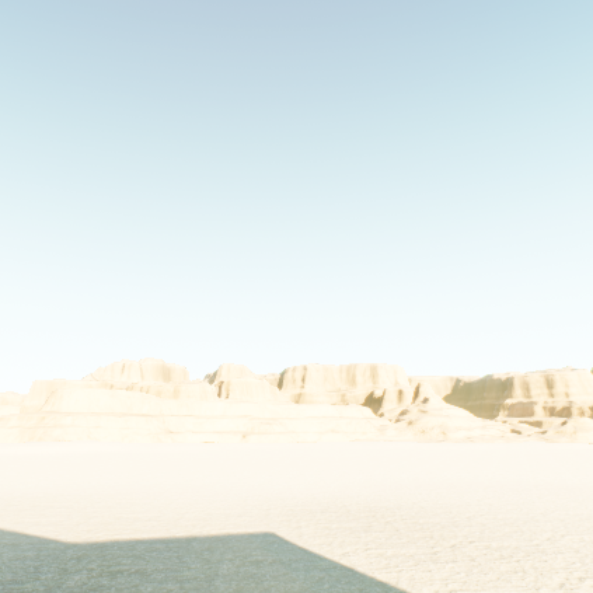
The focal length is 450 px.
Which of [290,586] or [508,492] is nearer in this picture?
[290,586]

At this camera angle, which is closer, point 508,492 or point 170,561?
point 170,561

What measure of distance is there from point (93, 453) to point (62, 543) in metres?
45.6

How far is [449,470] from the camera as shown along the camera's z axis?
39283 mm

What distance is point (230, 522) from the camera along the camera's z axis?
16.9 meters

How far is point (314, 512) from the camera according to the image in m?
19.3

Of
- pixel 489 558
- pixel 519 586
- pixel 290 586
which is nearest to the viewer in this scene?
pixel 290 586

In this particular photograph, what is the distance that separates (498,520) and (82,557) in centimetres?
1559

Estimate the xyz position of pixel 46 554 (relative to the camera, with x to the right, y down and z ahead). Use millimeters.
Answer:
(-7260, 7544, 11897)

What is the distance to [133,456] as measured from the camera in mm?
50598

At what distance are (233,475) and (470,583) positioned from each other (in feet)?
78.6

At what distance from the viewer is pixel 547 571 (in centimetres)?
1233

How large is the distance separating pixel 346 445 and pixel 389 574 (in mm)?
69719

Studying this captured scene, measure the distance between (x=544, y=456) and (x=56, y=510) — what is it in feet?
193

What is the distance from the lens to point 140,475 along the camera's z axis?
31.3m

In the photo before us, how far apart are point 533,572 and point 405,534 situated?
14.7ft

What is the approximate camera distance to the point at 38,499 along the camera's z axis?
20.6 meters

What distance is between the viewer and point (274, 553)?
13.0 metres

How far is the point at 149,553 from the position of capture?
40.8 feet

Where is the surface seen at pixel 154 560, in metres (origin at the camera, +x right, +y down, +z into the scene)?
(-4.00, 7.41, 11.82)

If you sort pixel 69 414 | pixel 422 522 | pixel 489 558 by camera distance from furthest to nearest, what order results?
pixel 69 414, pixel 422 522, pixel 489 558

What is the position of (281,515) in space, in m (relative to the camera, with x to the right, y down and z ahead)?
(-0.79, 9.27, 18.51)

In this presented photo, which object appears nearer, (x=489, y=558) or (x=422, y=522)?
(x=489, y=558)
